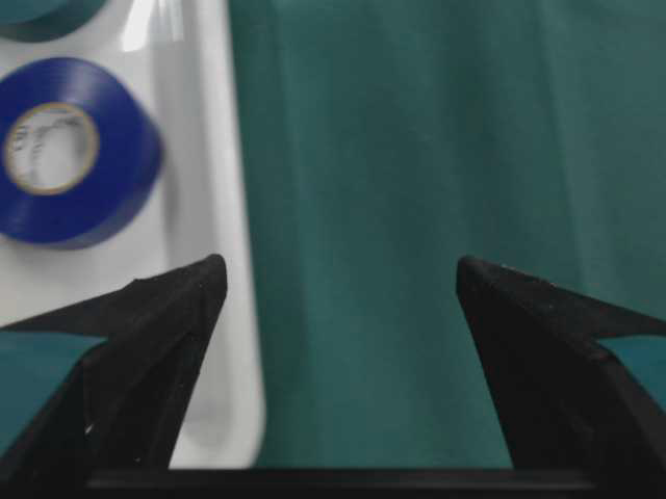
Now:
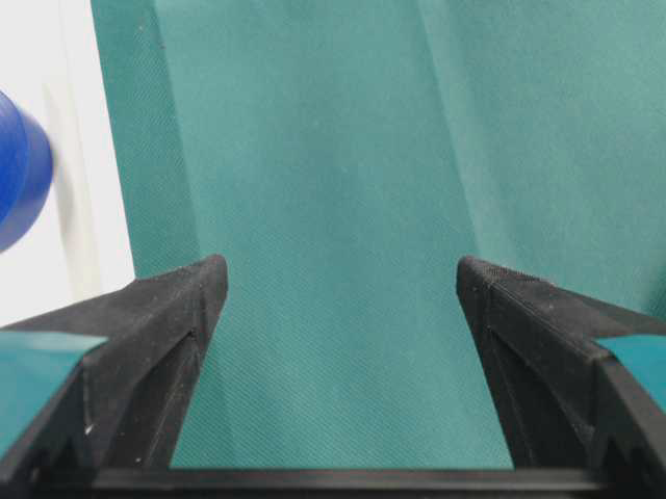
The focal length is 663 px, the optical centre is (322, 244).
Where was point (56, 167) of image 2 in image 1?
[161, 160]
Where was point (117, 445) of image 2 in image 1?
on the gripper
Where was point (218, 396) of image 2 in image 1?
[311, 401]
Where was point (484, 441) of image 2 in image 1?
hidden
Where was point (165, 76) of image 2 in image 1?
[275, 76]
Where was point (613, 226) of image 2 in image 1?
out of view
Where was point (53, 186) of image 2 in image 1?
[157, 179]
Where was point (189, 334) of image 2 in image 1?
on the gripper
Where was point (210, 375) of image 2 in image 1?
[305, 380]
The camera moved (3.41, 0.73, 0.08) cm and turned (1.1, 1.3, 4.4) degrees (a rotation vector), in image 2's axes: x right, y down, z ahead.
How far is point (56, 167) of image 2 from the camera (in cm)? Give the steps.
In image 1: (161, 160)
Lens distortion: small
Corrected for the turn = (161, 160) rotated by (-1.1, -1.3, -4.4) degrees = (140, 186)
Shift in x = 140 - 56 = 84 px
Pixels from centre = 140 - 322 = -182 px
Depth = (focal length × move right - pixels from centre × move ahead) / shift = (663 × 3.41 - (-182) × 0.08) / 84 = (2260.83 - (-14.56)) / 84 = 2275.39 / 84 = 27.1 cm
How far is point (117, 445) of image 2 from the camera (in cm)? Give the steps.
In image 1: it moves with the camera, so can't triangulate
Depth by eye ≈ 12.6 cm
